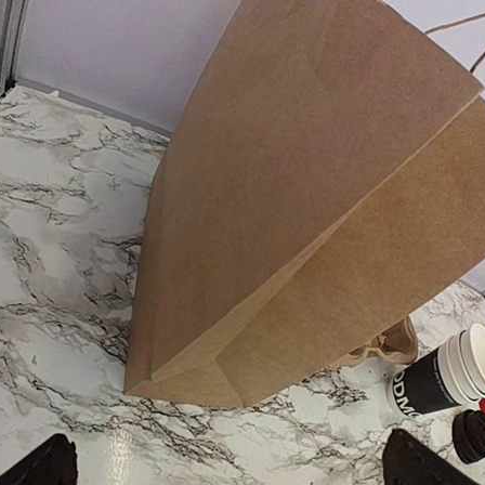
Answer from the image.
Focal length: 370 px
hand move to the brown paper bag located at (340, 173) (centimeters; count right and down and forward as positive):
(3.8, -6.7, 5.9)
